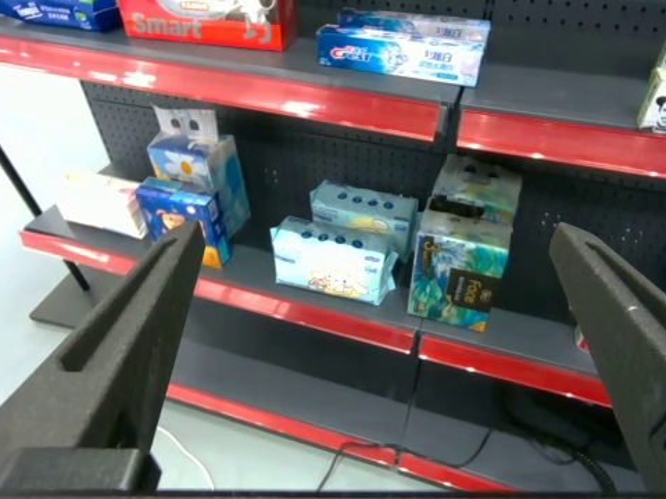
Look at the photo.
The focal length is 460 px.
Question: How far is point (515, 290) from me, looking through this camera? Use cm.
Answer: 82.5

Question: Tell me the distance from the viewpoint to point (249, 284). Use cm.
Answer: 84.1

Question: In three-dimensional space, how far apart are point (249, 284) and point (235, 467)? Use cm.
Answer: 49.0

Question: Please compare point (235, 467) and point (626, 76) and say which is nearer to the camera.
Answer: point (626, 76)

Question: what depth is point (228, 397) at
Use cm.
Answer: 106.7

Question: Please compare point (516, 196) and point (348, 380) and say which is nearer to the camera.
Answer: point (516, 196)

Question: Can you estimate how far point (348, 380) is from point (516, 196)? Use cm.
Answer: 60.6

